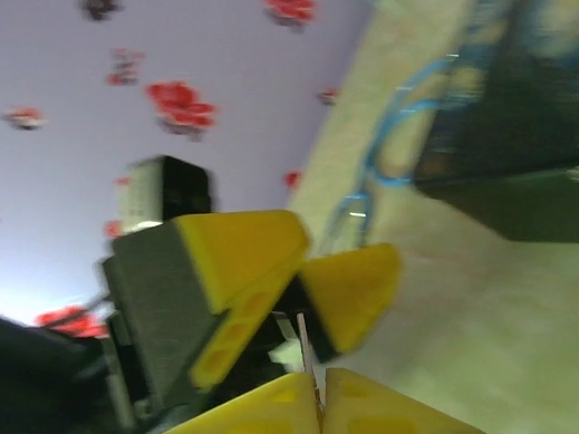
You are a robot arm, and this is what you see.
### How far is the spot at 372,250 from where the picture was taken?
23.2 cm.

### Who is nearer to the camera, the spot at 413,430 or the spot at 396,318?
The spot at 413,430.

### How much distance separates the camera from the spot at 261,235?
13.8 cm.

